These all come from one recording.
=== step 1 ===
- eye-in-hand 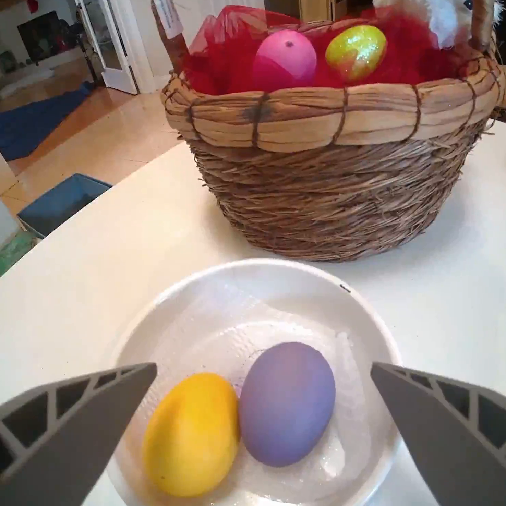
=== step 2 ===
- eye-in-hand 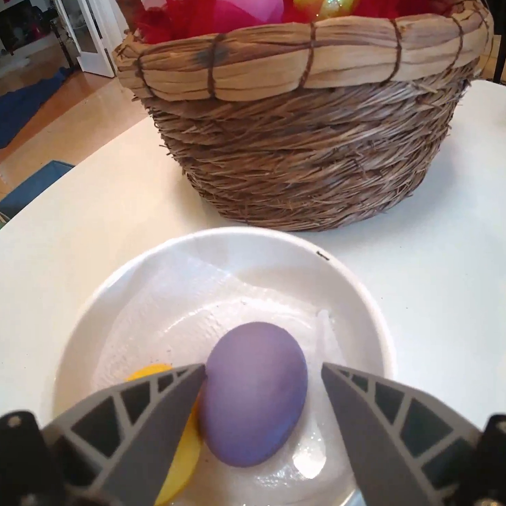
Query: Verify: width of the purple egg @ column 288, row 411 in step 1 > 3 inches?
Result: No.
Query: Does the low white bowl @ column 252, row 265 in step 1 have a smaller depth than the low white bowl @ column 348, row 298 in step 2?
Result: No.
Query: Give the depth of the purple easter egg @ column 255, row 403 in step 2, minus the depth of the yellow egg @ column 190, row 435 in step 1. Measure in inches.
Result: -0.9
